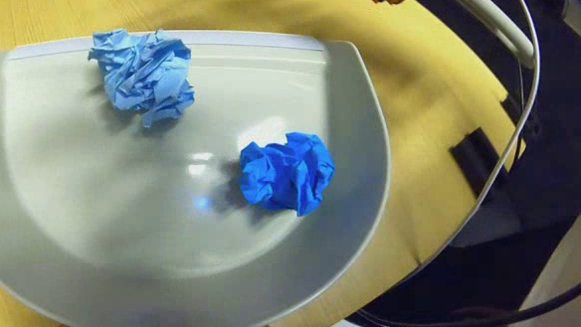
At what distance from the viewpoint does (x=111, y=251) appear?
118 millimetres

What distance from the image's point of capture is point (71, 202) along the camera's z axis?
0.116 m

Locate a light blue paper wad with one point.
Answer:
(141, 75)

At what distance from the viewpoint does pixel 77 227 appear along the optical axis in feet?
0.376

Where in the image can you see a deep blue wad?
(287, 173)

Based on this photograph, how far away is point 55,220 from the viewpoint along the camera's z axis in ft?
0.364

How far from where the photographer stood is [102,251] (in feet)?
0.381

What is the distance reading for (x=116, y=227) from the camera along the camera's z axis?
12.2cm
